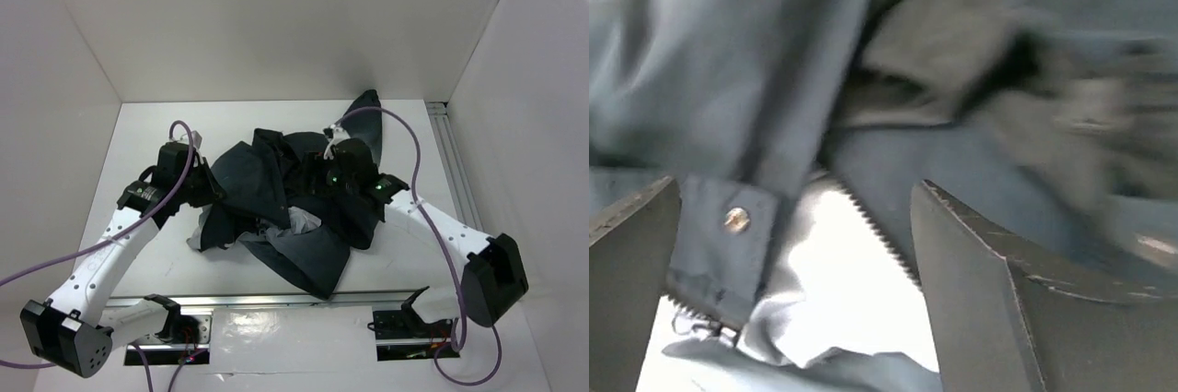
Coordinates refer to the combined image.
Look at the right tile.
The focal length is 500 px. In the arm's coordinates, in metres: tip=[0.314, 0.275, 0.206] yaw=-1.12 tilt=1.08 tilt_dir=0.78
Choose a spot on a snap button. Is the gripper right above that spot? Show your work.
Snap button: pixel (734, 219)
Where the gripper would land: (902, 189)
Gap right in the image ≈ -0.064 m
Gap up in the image ≈ -0.015 m
Image right, in the arm's axes = (cos(yaw), sin(yaw)) = (cos(-1.12), sin(-1.12)) = (0.436, -0.900)
Image up, in the arm's axes = (-sin(yaw), cos(yaw)) = (0.900, 0.436)
Move = gap right × image right + gap up × image up = -0.064 × (0.436, -0.900) + (-0.015) × (0.900, 0.436) = (-0.041, 0.051) m
Goal = tip + move = (0.314, 0.275) + (-0.041, 0.051) = (0.273, 0.326) m
Length of the move = √((-0.041)² + 0.051²) = 0.065 m
Lined up (within 0.02 m)? 0.065 ≥ 0.02, so no
